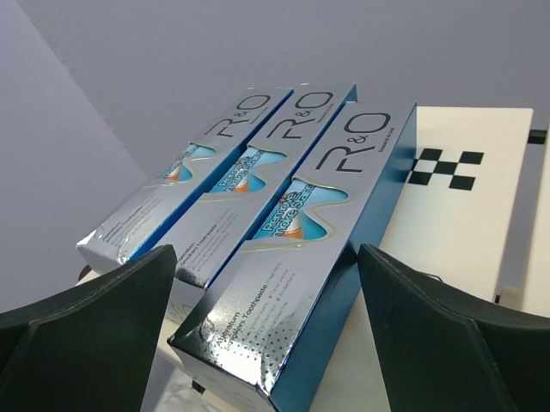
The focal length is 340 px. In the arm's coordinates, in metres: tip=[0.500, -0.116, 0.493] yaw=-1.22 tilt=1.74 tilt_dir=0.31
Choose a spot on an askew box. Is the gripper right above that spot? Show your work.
Askew box: at (151, 209)
Going straight down, the gripper lands at: (262, 252)
Error right in the image: about -0.066 m
Error up in the image: about 0.043 m
Image right, in the arm's axes = (cos(yaw), sin(yaw)) = (cos(-1.22), sin(-1.22)) = (0.344, -0.939)
Image up, in the arm's axes = (-sin(yaw), cos(yaw)) = (0.939, 0.344)
Move = error right * image right + error up * image up = -0.066 * (0.344, -0.939) + 0.043 * (0.939, 0.344) = (0.018, 0.077) m
Goal = tip + move = (0.500, -0.116) + (0.018, 0.077) = (0.518, -0.039) m
Length of the move = sqrt(0.018^2 + 0.077^2) = 0.079 m
Lined up (within 0.02 m)? 0.079 >= 0.02, so no
